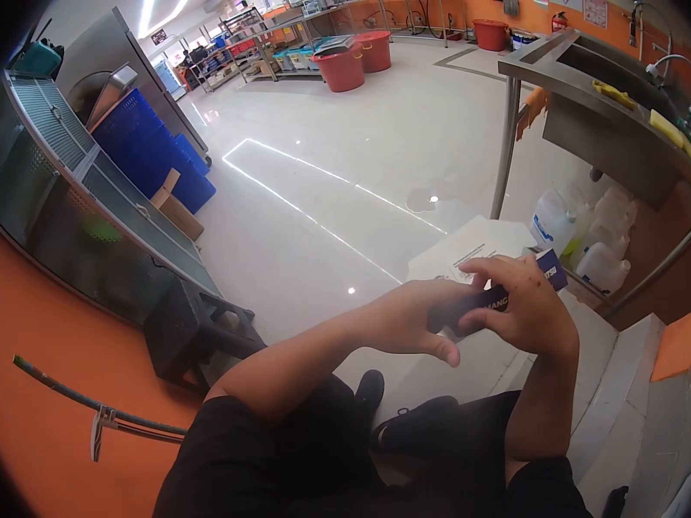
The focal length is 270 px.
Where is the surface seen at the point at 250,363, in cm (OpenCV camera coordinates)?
(-12.0, 12.9, 30.0)

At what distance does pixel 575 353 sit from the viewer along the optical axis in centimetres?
19.8

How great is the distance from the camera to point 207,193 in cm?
187.5

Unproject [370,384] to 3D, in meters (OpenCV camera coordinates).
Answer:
(0.075, 0.389, 0.765)

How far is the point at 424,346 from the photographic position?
0.266 meters

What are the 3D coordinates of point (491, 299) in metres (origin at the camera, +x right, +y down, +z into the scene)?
(0.171, 0.046, 0.278)

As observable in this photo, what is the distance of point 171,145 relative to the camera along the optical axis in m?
1.455

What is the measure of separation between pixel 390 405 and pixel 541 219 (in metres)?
0.884

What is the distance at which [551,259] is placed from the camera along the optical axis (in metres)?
0.287

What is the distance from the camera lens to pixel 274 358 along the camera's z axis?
11.56 inches

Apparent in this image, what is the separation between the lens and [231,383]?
0.292 meters

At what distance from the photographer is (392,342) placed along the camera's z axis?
0.280 metres

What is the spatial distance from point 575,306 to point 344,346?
0.668 meters

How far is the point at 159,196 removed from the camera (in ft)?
4.940

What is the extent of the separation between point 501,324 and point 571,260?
1015mm

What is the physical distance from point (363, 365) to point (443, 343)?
2.003 ft
